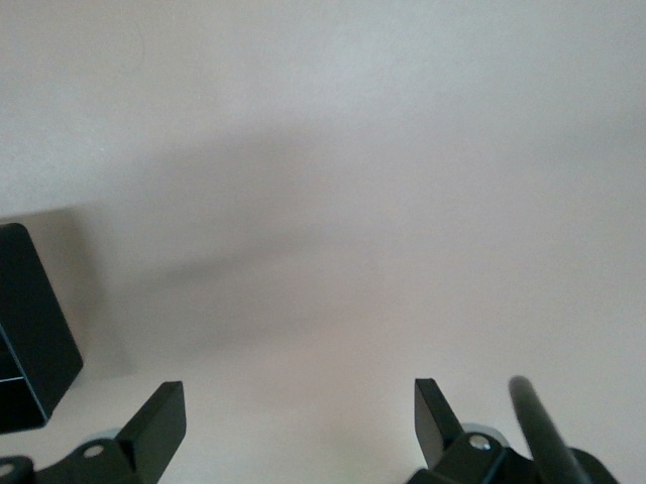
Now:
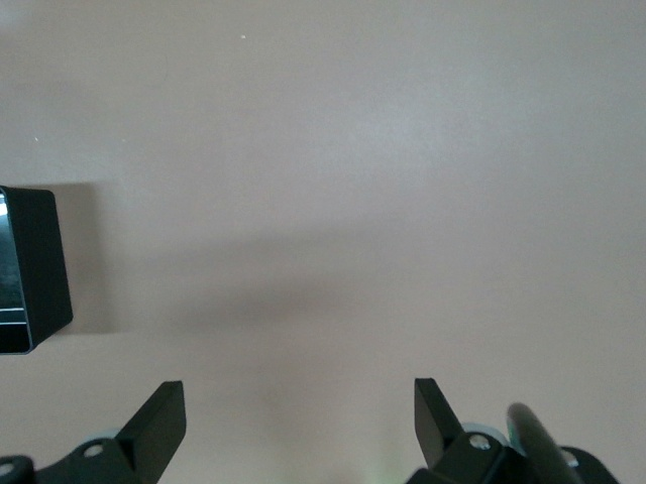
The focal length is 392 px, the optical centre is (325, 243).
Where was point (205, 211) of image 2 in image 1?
[221, 225]
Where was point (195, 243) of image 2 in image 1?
[214, 264]
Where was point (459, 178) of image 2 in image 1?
[529, 155]
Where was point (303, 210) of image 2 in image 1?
[342, 212]
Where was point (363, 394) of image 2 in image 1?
hidden
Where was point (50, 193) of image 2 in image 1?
[21, 226]
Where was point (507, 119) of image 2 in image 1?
[590, 74]
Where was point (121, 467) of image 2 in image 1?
on the gripper
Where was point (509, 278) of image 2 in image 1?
[582, 263]
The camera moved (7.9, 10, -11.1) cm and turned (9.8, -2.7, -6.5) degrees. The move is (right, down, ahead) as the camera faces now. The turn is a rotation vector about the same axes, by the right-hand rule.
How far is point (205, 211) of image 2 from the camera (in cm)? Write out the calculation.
Same point in image 1: (221, 225)
Lens distortion: small
Corrected for the turn = (221, 225) rotated by (-9.8, 2.7, 6.5) degrees = (239, 281)
Shift in y = 281 − 211 = 70 px
Pixels from centre = 281 − 243 = 38 px
Depth = (focal length × move down − pixels from centre × move ahead) ÷ shift = (392 × 10 − 38 × (-11.1)) ÷ 70 = (3920 − (-421.8)) ÷ 70 = 4341.8 ÷ 70 = 62.0 cm
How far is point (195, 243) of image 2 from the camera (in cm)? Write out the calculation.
Same point in image 1: (214, 264)
Lens distortion: small
Corrected for the turn = (214, 264) rotated by (-9.8, 2.7, 6.5) degrees = (226, 320)
Shift in y = 320 − 243 = 77 px
Pixels from centre = 320 − 243 = 77 px
Depth = (focal length × move down − pixels from centre × move ahead) ÷ shift = (392 × 10 − 77 × (-11.1)) ÷ 77 = (3920 − (-854.7)) ÷ 77 = 4774.7 ÷ 77 = 62.0 cm
